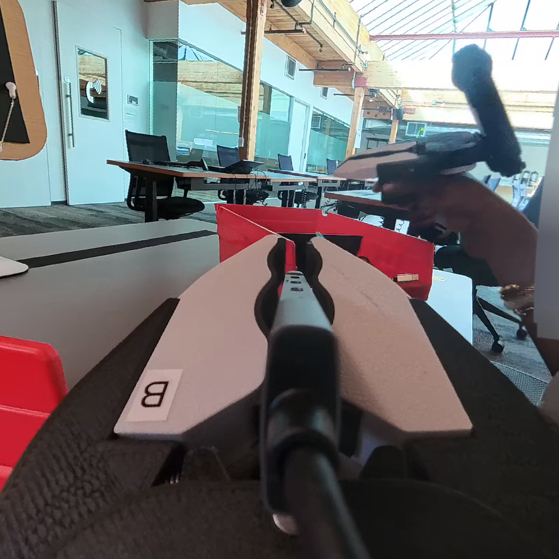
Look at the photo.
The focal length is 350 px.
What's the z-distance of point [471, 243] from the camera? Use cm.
approx. 38 centimeters
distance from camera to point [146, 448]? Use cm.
approx. 6 centimeters
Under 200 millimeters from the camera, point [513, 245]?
no
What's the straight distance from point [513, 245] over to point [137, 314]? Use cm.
approx. 41 centimeters
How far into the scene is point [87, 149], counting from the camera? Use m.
approx. 4.94 meters
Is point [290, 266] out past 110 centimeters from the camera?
no
